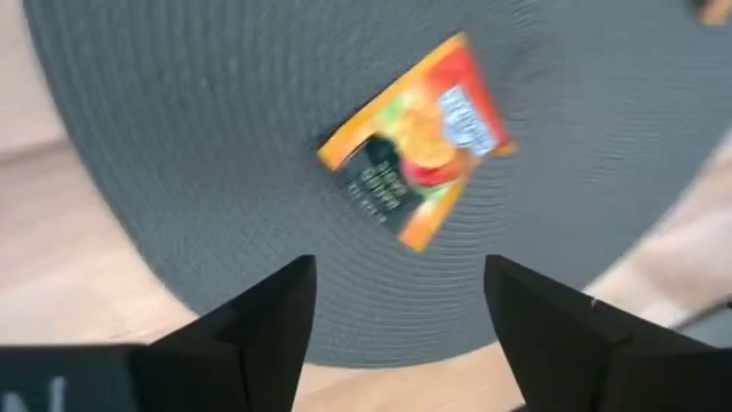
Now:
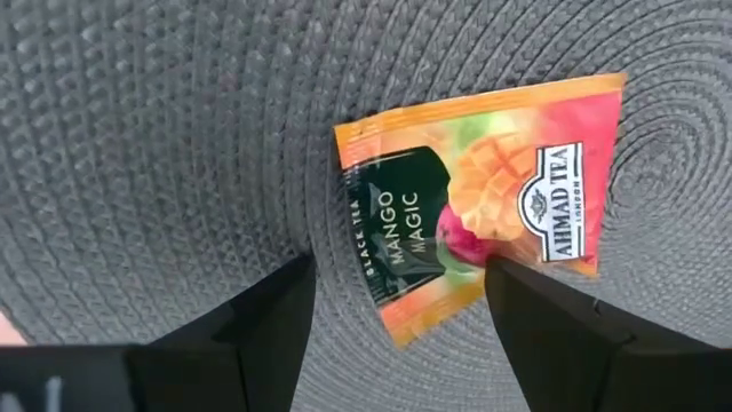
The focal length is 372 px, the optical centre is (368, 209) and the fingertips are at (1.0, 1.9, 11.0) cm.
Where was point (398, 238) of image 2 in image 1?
[388, 192]
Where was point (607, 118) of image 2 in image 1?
[468, 62]
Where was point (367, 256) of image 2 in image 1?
[376, 212]
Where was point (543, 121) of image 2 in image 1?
[430, 83]
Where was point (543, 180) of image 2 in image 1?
[449, 115]
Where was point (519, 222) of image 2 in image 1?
[450, 146]
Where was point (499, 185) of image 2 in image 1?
[427, 132]
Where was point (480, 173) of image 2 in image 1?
[413, 130]
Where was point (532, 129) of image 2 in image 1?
[426, 91]
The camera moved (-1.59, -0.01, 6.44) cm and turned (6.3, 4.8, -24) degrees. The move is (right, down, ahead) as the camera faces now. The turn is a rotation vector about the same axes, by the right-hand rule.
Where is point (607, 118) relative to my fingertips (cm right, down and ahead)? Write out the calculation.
In image 1: (468, 62)
Lens distortion: small
With the camera's turn undone = (468, 62) rotated by (-6.3, -4.8, 24) degrees = (474, 153)
Disparity in x = 474 − 607 = -133 px
Pixels from centre = 474 − 368 = 106 px
Depth = (focal length × move right − pixels from centre × move ahead) / disparity = (372 × (-1.59) − 106 × 6.44) / (-133) = (-591.48 − 682.64) / (-133) = -1274.12 / (-133) = 9.6 cm
Right of the camera = (x − centre x) × depth / focal length = (607 − 368) × 9.6 / 372 = 6.2 cm
Down from the camera = (y − centre y) × depth / focal length = (118 − 209) × 9.6 / 372 = -2.3 cm
From the fingertips = (right, down, depth) − fingertips = (6.2, -2.3, 9.6) − (1.0, 1.9, 11.0) = (5.2, -4.2, -1.4) cm
Between the fingers? no
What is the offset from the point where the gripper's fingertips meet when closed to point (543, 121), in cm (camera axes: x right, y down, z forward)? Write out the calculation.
In image 1: (430, 83)
Lens distortion: small
With the camera's turn undone = (430, 83) rotated by (-6.3, -4.8, 24) degrees = (434, 155)
Disparity in x = 434 − 543 = -109 px
Pixels from centre = 434 − 368 = 66 px
Depth = (focal length × move right − pixels from centre × move ahead) / disparity = (372 × (-1.59) − 66 × 6.44) / (-109) = (-591.48 − 425.04) / (-109) = -1016.52 / (-109) = 9.3 cm
Right of the camera = (x − centre x) × depth / focal length = (543 − 368) × 9.3 / 372 = 4.4 cm
Down from the camera = (y − centre y) × depth / focal length = (121 − 209) × 9.3 / 372 = -2.2 cm
From the fingertips = (right, down, depth) − fingertips = (4.4, -2.2, 9.3) − (1.0, 1.9, 11.0) = (3.4, -4.1, -1.7) cm
Between the fingers? no
